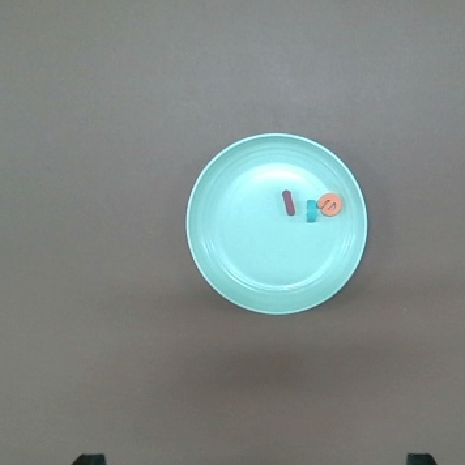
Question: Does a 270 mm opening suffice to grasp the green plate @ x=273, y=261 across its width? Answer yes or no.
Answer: yes

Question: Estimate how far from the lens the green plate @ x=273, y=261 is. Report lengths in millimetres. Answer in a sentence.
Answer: The estimated depth of the green plate @ x=273, y=261 from the camera is 577 mm.

